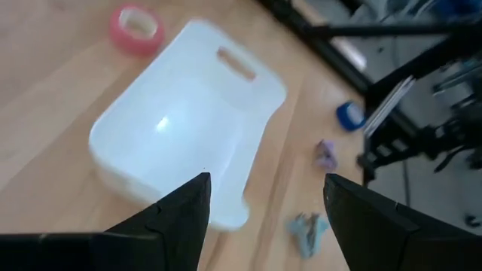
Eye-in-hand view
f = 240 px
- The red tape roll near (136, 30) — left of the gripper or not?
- Yep
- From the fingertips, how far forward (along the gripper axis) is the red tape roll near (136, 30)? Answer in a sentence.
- The forward offset of the red tape roll near (136, 30) from the gripper's fingertips along the gripper's axis is 22.5 cm.
